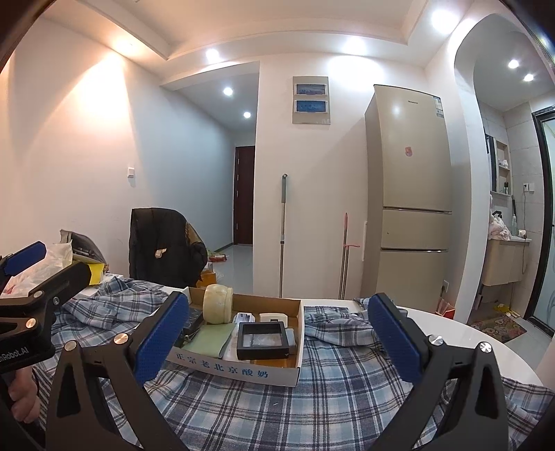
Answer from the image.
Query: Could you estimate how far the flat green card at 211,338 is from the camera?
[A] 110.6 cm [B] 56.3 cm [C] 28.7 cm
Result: C
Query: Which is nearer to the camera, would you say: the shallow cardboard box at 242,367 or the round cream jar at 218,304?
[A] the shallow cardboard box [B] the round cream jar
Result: A
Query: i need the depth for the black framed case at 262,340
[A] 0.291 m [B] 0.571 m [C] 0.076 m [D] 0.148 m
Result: A
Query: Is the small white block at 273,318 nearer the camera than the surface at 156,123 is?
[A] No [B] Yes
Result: B
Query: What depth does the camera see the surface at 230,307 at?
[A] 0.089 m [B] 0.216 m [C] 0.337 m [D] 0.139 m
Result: C
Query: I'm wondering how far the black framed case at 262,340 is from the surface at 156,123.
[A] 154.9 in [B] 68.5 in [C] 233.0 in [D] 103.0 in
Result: D
